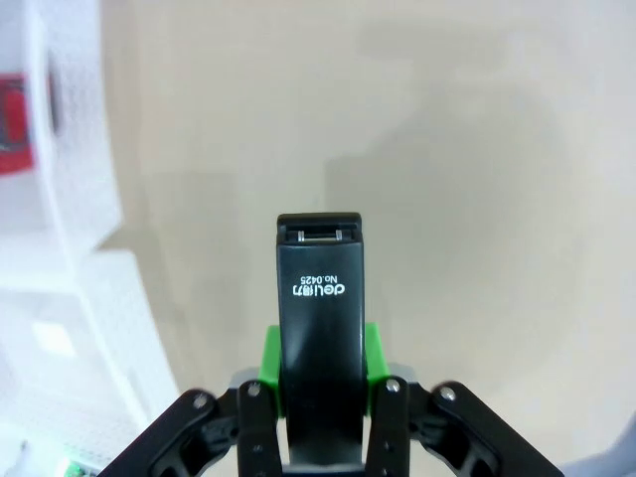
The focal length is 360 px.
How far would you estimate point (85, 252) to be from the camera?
18.1 centimetres

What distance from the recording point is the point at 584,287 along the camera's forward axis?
22.2cm

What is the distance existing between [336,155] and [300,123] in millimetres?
27

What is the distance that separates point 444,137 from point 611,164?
0.423ft

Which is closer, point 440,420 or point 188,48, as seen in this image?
point 440,420

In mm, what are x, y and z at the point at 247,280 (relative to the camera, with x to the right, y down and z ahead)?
(-48, 23, 239)

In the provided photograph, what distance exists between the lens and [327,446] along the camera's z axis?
0.370ft

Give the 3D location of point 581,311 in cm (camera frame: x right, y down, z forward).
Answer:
(21.0, 5.2, 23.1)

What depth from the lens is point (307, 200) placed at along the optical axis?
213 mm

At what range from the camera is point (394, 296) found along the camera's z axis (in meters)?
0.235

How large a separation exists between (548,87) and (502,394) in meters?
0.246

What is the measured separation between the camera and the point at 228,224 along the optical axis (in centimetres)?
22.3

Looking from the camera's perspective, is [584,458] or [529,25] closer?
[529,25]

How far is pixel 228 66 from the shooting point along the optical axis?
18.3 centimetres

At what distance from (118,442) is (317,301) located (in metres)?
0.318

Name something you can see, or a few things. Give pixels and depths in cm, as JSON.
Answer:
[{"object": "black stapler", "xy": [320, 303], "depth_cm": 10.9}]

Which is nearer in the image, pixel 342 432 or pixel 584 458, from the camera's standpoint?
pixel 342 432

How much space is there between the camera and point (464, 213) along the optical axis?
0.684 ft
